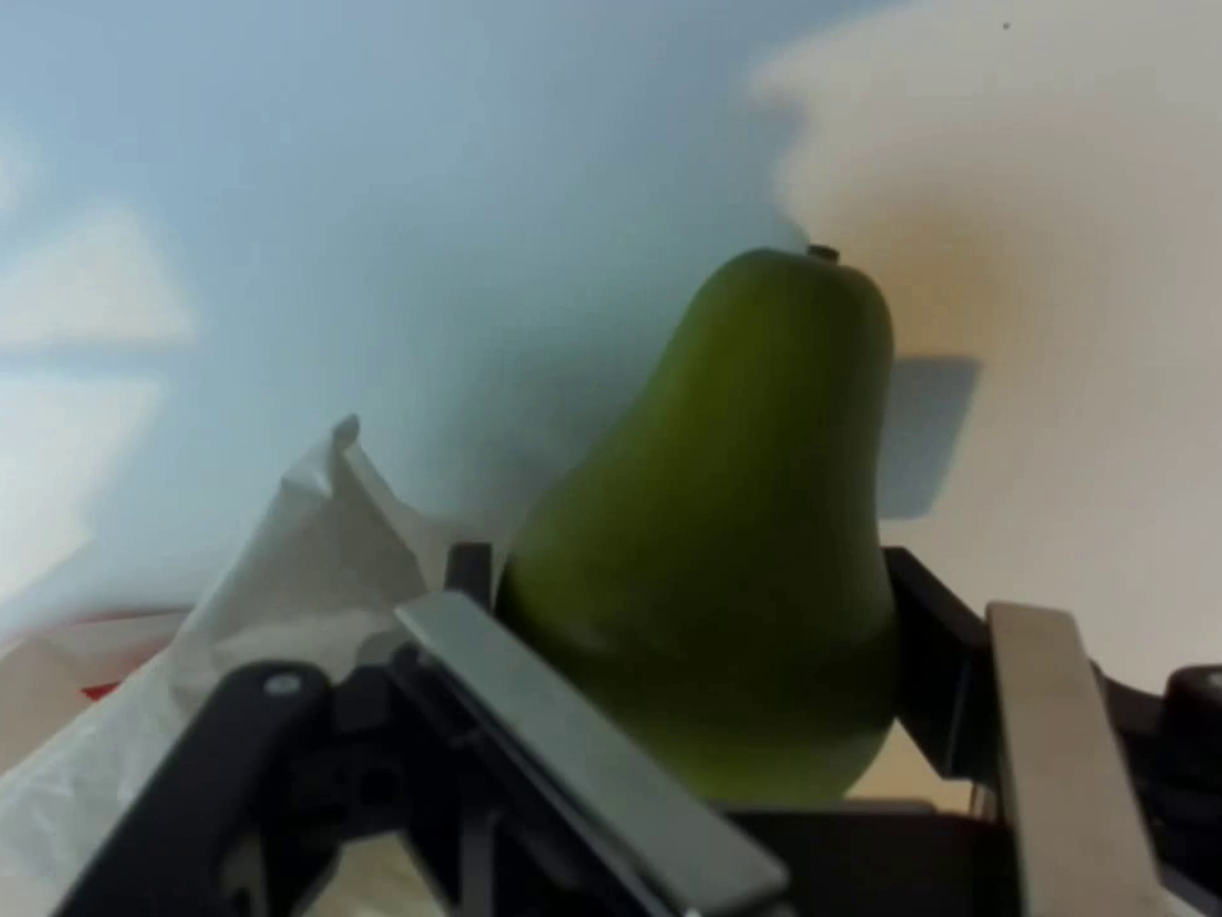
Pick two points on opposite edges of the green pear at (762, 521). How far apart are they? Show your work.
Real size ≈ 5.0 cm
Edges: (621, 415), (895, 621)
Size in pixels = √((895 - 621)² + (621 - 415)²) = 343 px
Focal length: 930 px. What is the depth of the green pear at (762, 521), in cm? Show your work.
Distance from the camera = focal length × real size / size in pixels = 930 × 5.0 / 343 = 13.6 cm
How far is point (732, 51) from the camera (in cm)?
15.0
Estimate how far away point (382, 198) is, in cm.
16.3
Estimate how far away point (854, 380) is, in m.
0.137
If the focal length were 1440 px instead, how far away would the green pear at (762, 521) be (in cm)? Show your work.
Distance from the camera = focal length × real size / size in pixels = 1440 × 5.0 / 343 = 21.0 cm
